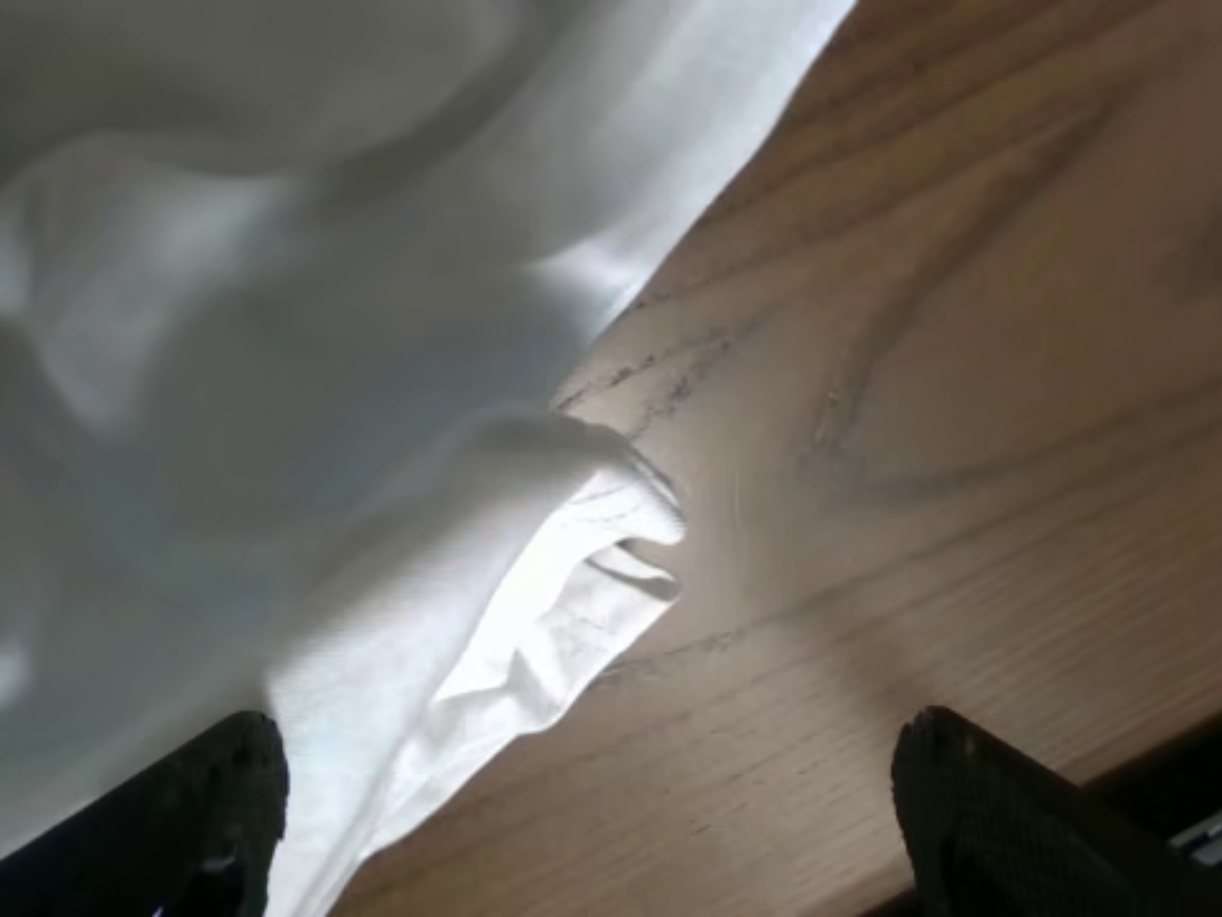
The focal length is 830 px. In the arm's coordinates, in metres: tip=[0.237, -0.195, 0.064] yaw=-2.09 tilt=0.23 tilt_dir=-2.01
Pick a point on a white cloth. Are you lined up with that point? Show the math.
White cloth: pixel (217, 250)
Going straight down, the gripper lands at: (502, 470)
Error right in the picture: about -0.043 m
Error up in the picture: about 0.046 m
Picture right, in the arm's axes = (cos(yaw), sin(yaw)) = (cos(-2.09), sin(-2.09)) = (-0.496, -0.868)
Picture up, in the arm's axes = (-sin(yaw), cos(yaw)) = (0.868, -0.496)
Move = error right * picture right + error up * picture up = -0.043 * (-0.496, -0.868) + 0.046 * (0.868, -0.496) = (0.061, 0.015) m
New position = tip + move = (0.237, -0.195) + (0.061, 0.015) = (0.298, -0.180) m
Distance to move = sqrt(0.061^2 + 0.015^2) = 0.063 m
Lined up (within 0.02 m)? 0.063 >= 0.02, so no
